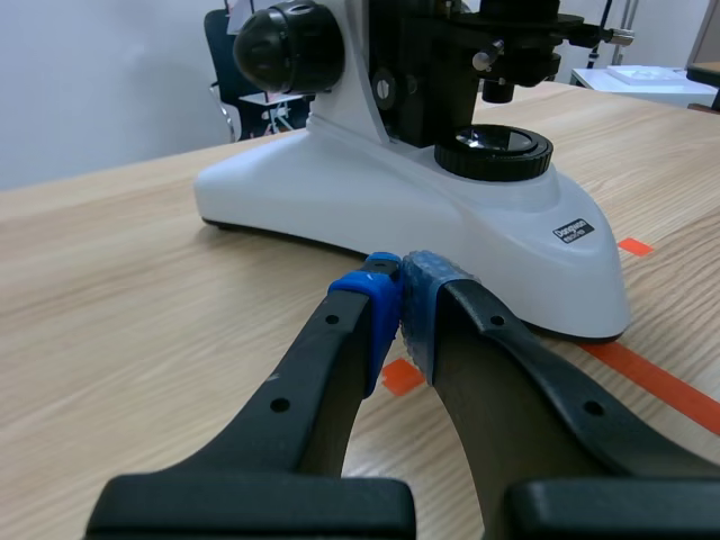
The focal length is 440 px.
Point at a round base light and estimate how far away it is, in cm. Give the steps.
Location: (495, 151)
Edges: (434, 149), (550, 157)
Size in the image = √((550 - 434)² + (157 - 149)²) = 116 px
Real size ≈ 6.2 cm
Distance from the camera = focal length · real size / size in the image = 440 · 6.2 / 116 = 23.5 cm
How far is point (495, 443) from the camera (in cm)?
8.7
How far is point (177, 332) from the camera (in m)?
0.247
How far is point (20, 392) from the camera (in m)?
0.212
